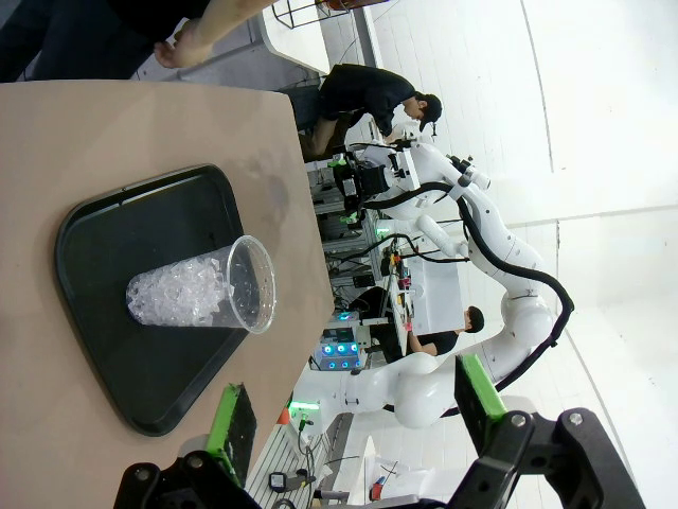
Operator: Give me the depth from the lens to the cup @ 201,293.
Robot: Estimated at 32.9 centimeters.
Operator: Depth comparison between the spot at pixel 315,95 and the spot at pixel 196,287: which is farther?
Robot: It's the spot at pixel 315,95.
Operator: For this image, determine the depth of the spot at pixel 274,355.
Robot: 70.7 centimeters.
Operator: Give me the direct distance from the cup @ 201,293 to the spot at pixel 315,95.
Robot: It comes to 221.4 centimeters.
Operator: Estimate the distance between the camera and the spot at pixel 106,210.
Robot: I'd say 34.4 centimeters.
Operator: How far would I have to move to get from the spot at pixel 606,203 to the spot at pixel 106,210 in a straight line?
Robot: About 449.7 centimeters, straight-line.
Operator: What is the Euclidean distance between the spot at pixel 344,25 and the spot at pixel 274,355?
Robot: 370.8 centimeters or so.
